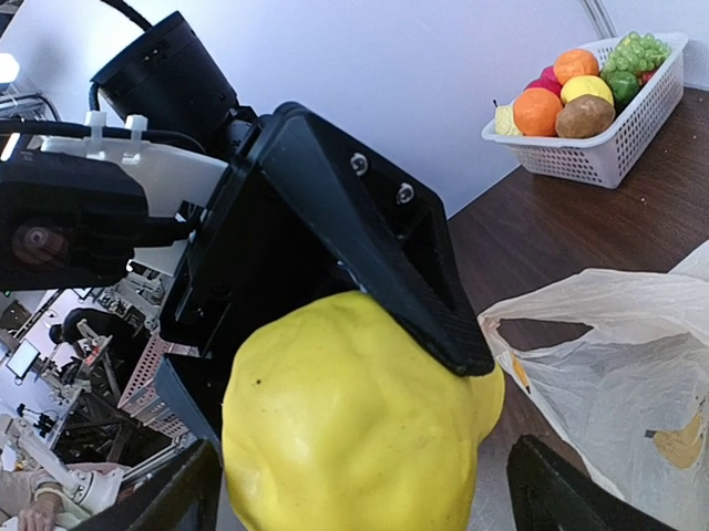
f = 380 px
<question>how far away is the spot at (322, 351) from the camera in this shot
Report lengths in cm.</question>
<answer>7.6 centimeters.</answer>
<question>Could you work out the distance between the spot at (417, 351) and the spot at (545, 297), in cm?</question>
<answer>16.7 centimeters.</answer>
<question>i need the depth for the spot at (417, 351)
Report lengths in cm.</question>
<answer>7.7 centimeters.</answer>
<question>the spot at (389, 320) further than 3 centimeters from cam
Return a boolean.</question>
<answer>True</answer>
